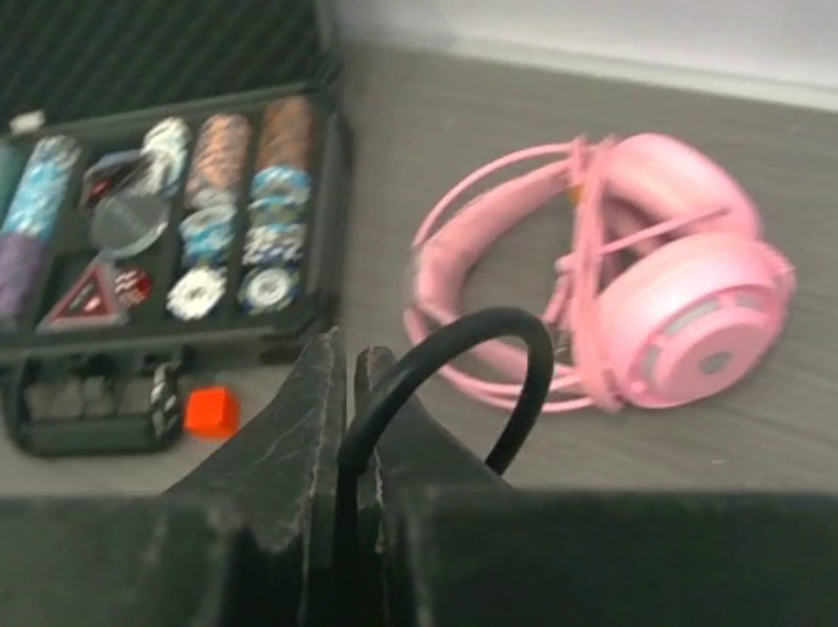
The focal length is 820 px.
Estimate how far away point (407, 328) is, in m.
0.518
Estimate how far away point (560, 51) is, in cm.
65.7
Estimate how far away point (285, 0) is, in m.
0.619
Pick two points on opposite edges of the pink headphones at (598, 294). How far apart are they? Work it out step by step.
Physical size ≈ 15.4 cm
Endpoints: (593, 145), (603, 407)
Size in the image = √((603 − 593)² + (407 − 145)²) = 262 px
